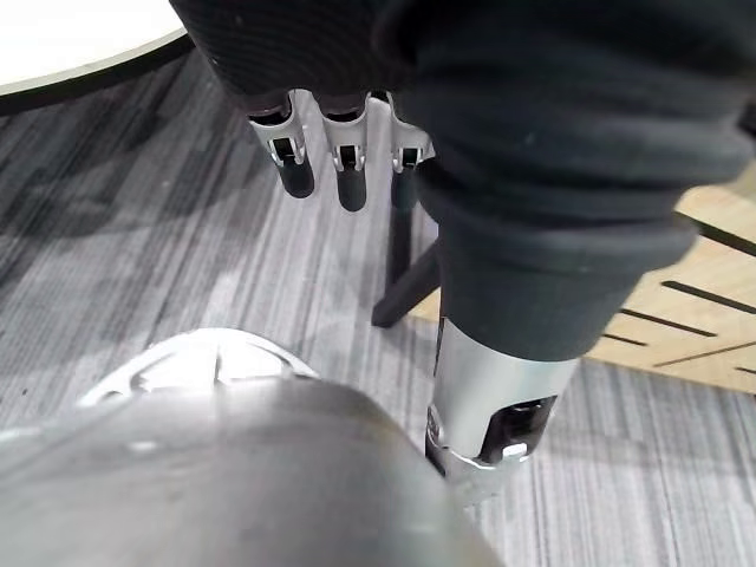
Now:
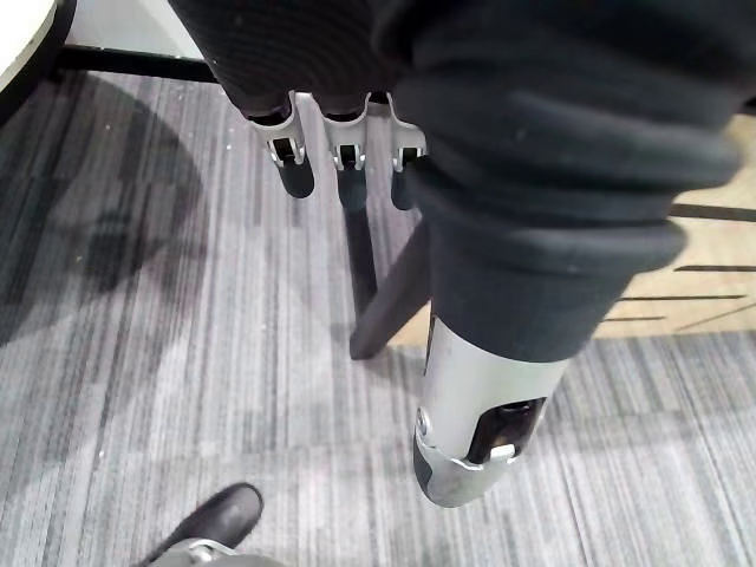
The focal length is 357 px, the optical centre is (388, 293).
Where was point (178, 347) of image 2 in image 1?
[232, 277]
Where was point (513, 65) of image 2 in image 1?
on the gripper
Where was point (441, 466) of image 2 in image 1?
on the gripper
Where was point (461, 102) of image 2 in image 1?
on the gripper
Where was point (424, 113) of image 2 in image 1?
on the gripper
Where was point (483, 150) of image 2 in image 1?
on the gripper
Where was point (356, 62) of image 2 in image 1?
on the gripper
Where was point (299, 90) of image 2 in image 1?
on the gripper
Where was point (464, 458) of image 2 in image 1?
on the gripper
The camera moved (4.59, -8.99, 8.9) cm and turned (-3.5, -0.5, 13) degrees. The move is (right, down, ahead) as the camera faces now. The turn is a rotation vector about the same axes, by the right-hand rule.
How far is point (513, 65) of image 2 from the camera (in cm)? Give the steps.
Same point in image 1: it moves with the camera, so can't triangulate
Estimated depth ≈ 3.9 cm
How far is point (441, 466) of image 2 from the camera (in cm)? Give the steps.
Same point in image 1: it moves with the camera, so can't triangulate
Estimated depth ≈ 10.9 cm
